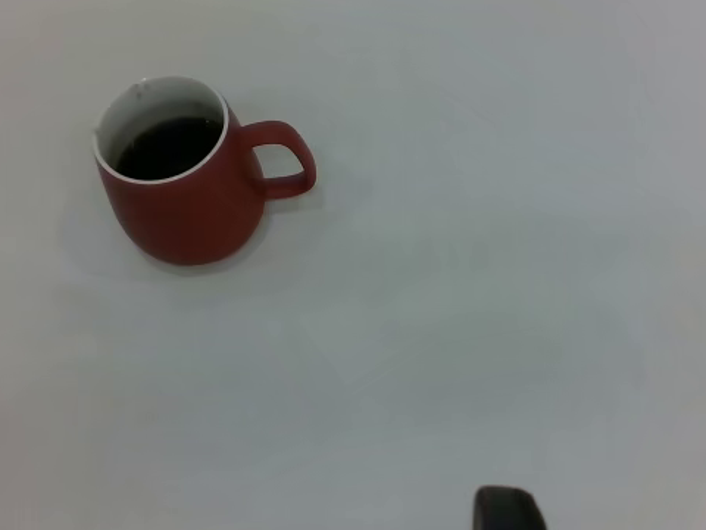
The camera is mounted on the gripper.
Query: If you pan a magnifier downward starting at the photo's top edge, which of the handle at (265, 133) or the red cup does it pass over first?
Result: The handle.
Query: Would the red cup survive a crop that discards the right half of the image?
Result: Yes.
